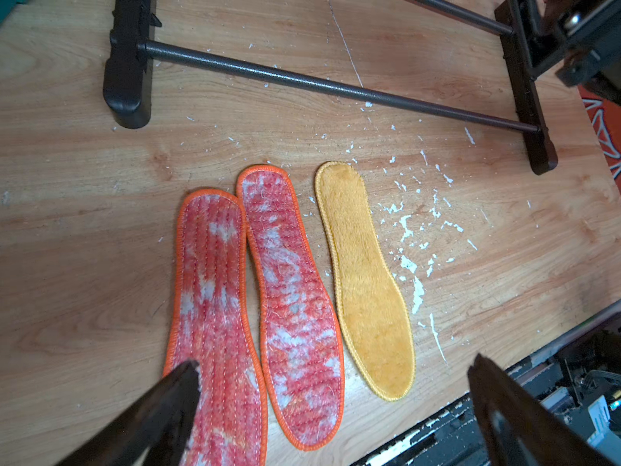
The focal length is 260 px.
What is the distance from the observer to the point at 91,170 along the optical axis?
0.728 feet

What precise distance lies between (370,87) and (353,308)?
25.9cm

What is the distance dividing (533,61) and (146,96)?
0.57m

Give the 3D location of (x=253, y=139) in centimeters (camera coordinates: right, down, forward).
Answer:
(-5.7, -9.0, 27.0)

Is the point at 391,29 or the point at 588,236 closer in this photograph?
the point at 391,29

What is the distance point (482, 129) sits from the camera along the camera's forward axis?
38.3 centimetres

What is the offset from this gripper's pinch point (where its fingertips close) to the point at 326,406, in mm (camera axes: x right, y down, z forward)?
(10, 96, 139)

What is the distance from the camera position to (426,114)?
352mm

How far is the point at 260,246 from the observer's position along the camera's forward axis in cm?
24.6

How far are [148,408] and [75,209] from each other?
206 mm

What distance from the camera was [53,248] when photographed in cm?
20.6

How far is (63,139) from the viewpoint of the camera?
22.0cm

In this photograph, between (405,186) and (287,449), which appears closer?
(287,449)

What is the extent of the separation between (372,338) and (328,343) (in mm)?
48

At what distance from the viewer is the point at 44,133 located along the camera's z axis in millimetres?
217

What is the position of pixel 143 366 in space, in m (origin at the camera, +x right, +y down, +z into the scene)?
(-0.126, 0.095, 0.209)

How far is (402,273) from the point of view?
11.57 inches

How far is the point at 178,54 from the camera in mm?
248

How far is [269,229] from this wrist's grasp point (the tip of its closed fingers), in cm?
16.9

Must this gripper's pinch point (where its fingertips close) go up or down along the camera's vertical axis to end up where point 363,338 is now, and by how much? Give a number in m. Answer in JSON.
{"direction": "down", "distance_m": 0.051}

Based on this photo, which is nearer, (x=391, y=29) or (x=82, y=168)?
(x=82, y=168)

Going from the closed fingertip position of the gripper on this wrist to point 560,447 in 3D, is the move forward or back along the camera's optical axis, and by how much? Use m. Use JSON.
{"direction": "back", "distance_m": 0.040}

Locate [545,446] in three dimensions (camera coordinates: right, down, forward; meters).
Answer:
(0.055, 0.046, 0.059)

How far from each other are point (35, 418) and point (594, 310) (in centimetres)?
65.4

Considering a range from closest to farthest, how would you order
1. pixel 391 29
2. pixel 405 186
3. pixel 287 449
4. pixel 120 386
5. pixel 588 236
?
1. pixel 120 386
2. pixel 287 449
3. pixel 405 186
4. pixel 391 29
5. pixel 588 236

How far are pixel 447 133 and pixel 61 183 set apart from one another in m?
0.43

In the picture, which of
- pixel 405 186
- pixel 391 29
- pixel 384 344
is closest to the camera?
pixel 384 344
